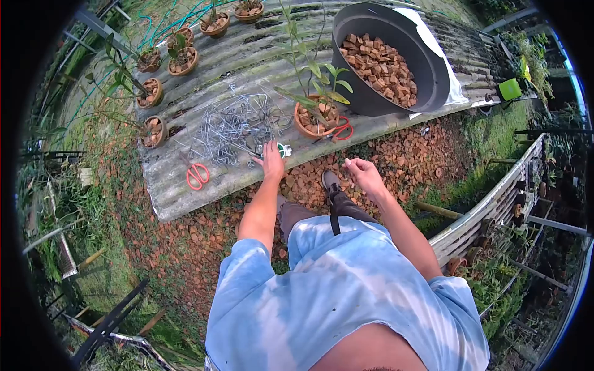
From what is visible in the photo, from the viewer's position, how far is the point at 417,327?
156 mm

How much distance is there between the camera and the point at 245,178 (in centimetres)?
73.4

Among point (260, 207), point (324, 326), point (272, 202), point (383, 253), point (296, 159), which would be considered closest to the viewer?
point (324, 326)

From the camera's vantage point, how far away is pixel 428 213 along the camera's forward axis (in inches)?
58.47

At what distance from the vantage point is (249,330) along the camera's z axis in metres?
0.182

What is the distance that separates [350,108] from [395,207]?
1.687 ft

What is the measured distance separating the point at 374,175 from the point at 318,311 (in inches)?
15.08

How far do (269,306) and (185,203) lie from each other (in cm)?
67.3

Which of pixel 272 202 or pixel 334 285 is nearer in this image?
pixel 334 285

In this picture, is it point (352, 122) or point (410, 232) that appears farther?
point (352, 122)

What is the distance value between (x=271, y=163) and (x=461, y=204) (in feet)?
6.195

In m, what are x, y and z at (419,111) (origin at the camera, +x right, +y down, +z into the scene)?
(0.383, -0.271, 0.533)

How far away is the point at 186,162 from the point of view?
0.669 m

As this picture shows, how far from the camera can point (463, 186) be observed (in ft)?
4.757

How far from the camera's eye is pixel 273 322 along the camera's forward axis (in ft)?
0.634

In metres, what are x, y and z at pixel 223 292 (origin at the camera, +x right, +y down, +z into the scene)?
(-0.130, 0.159, 0.242)

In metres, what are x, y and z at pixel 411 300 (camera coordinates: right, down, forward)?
(0.146, 0.155, 0.206)

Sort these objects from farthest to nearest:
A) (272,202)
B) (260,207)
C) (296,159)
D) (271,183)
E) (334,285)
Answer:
(296,159), (271,183), (272,202), (260,207), (334,285)

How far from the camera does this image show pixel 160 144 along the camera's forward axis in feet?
2.071

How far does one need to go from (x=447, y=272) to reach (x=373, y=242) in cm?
92.6

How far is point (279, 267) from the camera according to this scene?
1.330m

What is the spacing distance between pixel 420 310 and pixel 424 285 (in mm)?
69

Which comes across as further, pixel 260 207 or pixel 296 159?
pixel 296 159
